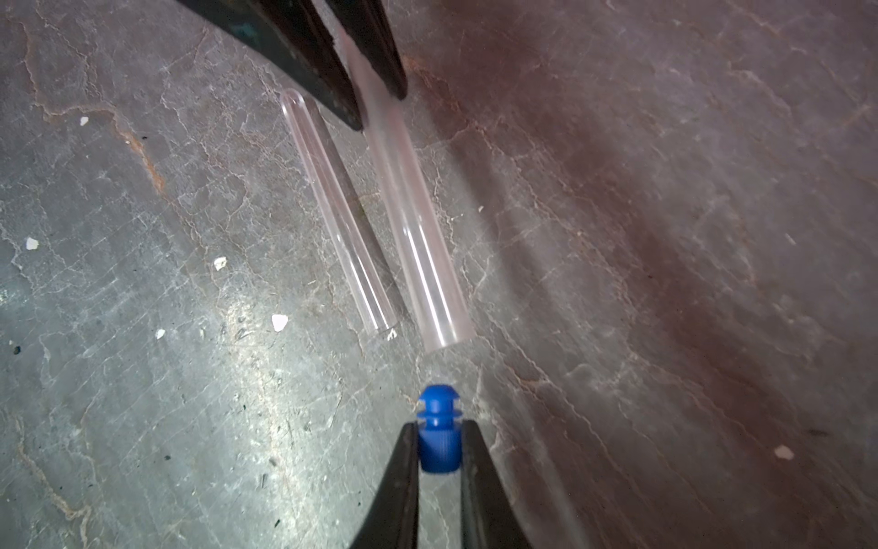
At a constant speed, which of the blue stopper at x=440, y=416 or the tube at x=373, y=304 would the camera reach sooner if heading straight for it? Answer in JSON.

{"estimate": "the blue stopper"}

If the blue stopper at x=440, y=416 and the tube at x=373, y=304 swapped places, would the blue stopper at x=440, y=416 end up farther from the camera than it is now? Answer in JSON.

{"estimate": "yes"}

